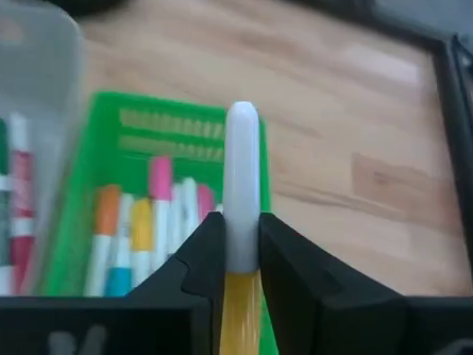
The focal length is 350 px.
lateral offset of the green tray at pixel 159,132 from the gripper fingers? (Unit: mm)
43 left
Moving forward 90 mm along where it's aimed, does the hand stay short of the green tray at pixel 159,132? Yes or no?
yes
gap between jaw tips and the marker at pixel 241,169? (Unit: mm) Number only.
18
